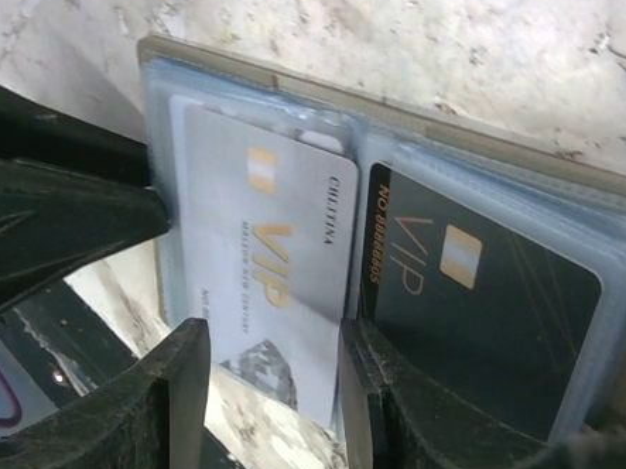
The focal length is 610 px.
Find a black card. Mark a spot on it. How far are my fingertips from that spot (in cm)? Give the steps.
Where the fingertips would meet: at (276, 329), depth ≈ 14.9 cm
Black card: at (481, 303), depth ≈ 11.9 cm
Ahead = object depth − fingertip depth = 11.9 − 14.9 = -3.0 cm
Right of the fingertips ≈ 4.1 cm
Down from the fingertips ≈ -0.9 cm
Total distance = √(ahead² + right² + down²) = √((-3.0)² + 4.1² + (-0.9)²) = 5.2 cm
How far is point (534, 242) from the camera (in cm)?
10.6
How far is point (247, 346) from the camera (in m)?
0.19
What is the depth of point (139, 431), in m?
0.08
